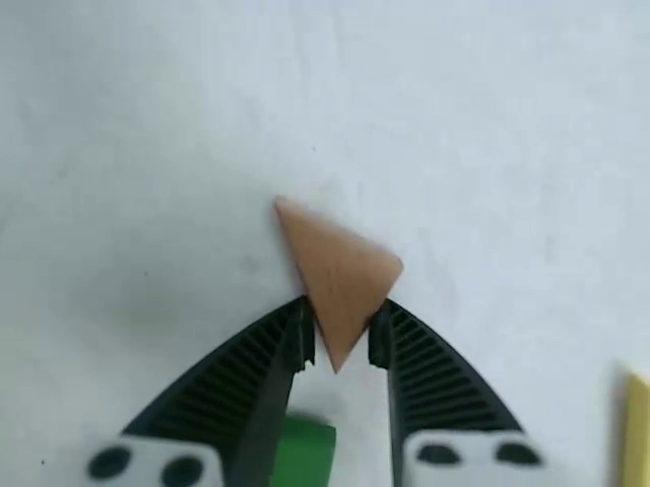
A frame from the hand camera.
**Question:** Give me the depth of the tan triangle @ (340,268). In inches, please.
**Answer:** Depth: 4.5 in.

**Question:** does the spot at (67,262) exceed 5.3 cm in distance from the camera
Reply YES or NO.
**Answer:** YES.

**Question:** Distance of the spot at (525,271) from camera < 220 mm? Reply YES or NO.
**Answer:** YES.

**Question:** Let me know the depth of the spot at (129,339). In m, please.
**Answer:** Its depth is about 0.124 m.

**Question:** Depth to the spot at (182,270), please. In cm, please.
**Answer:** The depth is 11.7 cm.

